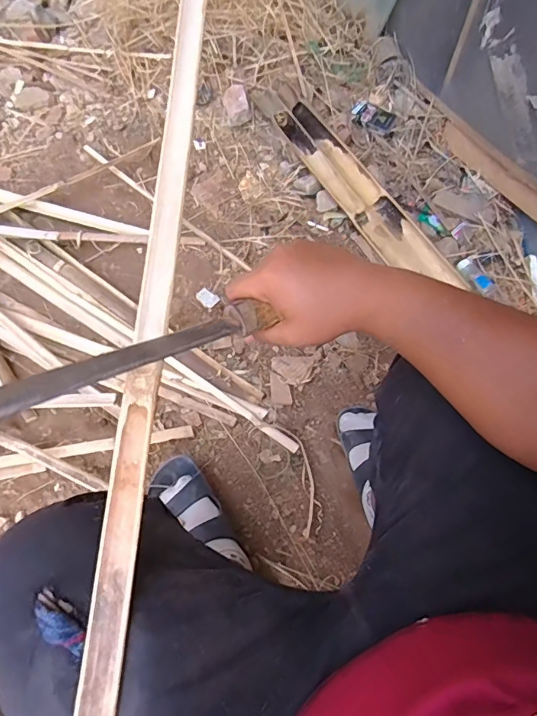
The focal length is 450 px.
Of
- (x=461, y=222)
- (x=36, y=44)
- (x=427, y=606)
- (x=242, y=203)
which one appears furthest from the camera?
(x=36, y=44)

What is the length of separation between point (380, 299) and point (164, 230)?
189mm

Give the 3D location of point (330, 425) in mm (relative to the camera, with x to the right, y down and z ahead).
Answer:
(121, 127, 852)

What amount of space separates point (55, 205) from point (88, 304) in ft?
0.970

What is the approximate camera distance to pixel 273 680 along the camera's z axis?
1.234 feet

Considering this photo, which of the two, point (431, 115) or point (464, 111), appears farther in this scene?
point (431, 115)

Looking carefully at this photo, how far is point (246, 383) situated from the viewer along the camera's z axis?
870 millimetres

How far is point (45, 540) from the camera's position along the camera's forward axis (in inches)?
14.15

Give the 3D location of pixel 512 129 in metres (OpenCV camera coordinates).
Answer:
(0.505, -0.471, 0.868)

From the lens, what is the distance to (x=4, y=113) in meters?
1.199

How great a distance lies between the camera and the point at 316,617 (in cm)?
41.5

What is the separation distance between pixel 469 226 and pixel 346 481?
2.019 feet

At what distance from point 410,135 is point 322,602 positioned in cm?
106.2

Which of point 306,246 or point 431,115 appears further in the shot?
point 431,115

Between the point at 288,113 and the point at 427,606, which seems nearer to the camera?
the point at 427,606

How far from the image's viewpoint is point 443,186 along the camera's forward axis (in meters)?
0.991

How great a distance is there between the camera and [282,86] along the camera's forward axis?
1150 mm

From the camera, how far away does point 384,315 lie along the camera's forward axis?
339mm

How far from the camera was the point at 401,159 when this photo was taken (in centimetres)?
104.6

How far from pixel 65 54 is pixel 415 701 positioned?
5.122 feet

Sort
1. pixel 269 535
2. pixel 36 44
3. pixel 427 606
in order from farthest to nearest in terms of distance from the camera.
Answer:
pixel 36 44 → pixel 269 535 → pixel 427 606

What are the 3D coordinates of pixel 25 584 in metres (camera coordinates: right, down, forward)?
(-0.173, 0.163, 0.347)

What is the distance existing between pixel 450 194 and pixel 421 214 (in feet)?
0.275
